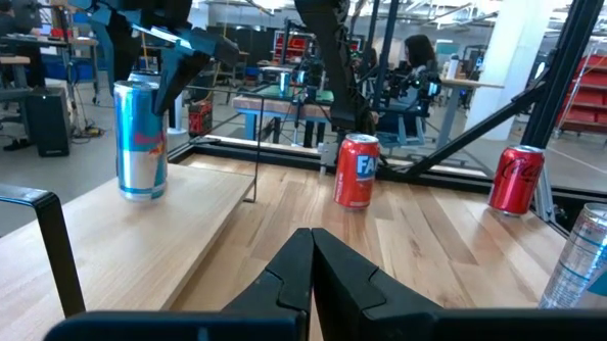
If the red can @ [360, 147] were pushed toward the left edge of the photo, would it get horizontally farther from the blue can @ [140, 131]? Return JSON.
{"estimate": "no"}
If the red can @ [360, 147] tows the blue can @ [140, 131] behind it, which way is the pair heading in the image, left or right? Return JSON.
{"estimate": "right"}
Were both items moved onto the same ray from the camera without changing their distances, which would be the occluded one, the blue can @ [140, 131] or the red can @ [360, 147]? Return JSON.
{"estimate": "the red can"}
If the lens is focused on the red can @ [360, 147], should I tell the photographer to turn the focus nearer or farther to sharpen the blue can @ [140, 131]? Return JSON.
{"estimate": "nearer"}
